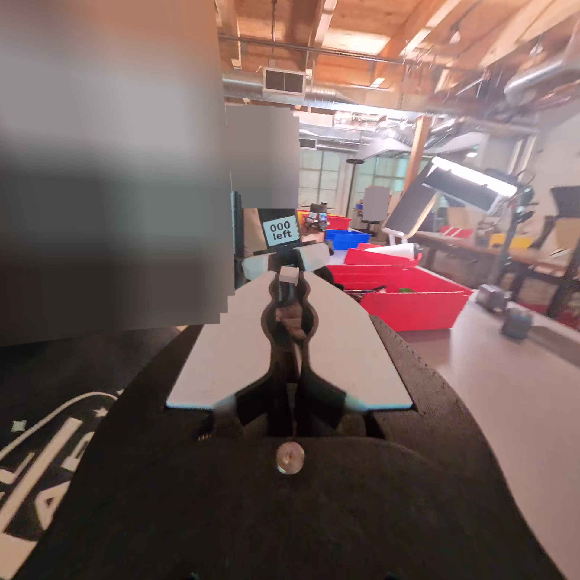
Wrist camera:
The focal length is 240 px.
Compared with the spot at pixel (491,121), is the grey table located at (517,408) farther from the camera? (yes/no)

No

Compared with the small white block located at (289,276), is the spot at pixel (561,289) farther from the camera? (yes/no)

Yes

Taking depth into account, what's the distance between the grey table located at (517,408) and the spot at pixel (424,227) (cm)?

488.1 centimeters

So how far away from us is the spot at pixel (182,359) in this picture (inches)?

3.0 inches

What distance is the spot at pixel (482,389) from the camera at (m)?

0.402 meters

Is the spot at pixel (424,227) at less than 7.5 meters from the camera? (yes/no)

Yes

